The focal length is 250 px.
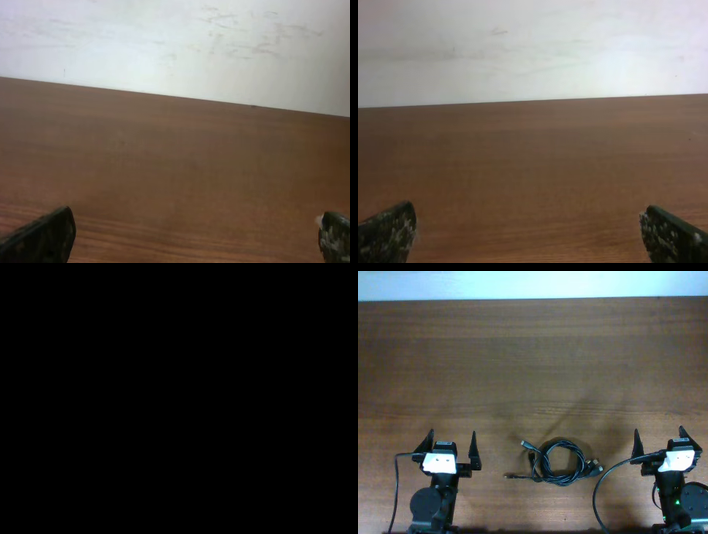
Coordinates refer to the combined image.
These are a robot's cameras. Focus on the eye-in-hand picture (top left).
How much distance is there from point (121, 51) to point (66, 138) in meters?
0.253

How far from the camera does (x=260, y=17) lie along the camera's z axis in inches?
20.19

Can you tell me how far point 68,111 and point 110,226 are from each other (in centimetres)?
31.1

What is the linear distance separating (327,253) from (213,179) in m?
0.286

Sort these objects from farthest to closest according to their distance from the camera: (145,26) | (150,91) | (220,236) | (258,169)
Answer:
1. (150,91)
2. (145,26)
3. (258,169)
4. (220,236)

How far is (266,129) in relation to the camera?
51.0 cm

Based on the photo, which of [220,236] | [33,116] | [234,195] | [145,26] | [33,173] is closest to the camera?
[220,236]

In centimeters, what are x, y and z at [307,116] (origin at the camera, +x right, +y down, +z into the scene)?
(32.1, -3.6, 57.5)

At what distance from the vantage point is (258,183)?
36.4cm

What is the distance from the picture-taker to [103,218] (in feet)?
0.996

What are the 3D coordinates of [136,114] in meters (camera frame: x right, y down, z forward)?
(-0.079, -0.036, 0.536)

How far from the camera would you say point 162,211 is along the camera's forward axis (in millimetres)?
316

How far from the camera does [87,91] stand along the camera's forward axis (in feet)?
2.051

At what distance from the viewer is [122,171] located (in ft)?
1.238

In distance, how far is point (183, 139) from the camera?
1.503 ft

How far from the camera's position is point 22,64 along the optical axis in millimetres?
641

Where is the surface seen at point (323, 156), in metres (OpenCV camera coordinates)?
(0.273, 0.046, 0.433)

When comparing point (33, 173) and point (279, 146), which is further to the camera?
point (279, 146)

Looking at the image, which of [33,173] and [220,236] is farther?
[33,173]

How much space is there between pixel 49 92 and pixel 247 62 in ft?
1.507

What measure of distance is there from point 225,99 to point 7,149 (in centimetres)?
44.5

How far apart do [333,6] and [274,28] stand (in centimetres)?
12.3

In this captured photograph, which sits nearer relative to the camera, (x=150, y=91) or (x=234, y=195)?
(x=234, y=195)
